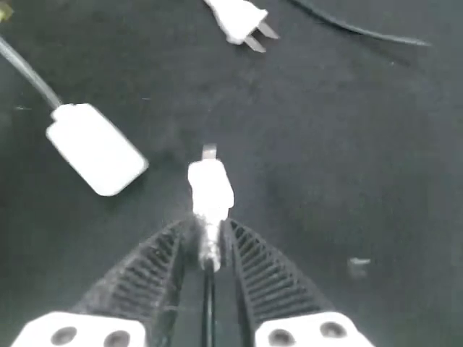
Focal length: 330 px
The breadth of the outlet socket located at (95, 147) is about 0.034m.
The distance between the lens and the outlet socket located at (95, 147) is 0.193m.
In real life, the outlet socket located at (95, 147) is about 0.058m long.
